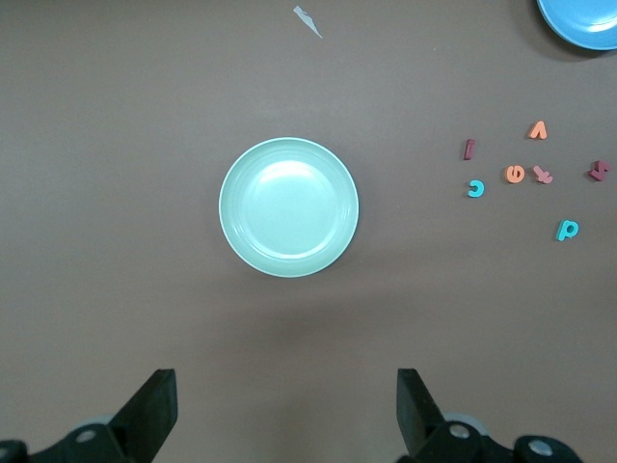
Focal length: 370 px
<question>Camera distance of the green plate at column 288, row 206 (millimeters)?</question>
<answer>547 millimeters.</answer>
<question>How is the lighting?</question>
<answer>It's soft and fairly even, with some glare on the shiny surfaces.</answer>
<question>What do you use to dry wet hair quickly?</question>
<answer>A hair dryer</answer>
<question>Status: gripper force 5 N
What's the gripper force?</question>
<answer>5 N</answer>
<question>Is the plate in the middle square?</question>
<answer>No, the plate in the middle is round.</answer>
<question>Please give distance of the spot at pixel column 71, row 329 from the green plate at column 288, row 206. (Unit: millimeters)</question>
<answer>393 millimeters.</answer>
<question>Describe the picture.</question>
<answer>A gripper's two dark fingers point over a grey-brown surface holding round plates, a handful of small colourful letter-like pieces and a small pale scrap.</answer>
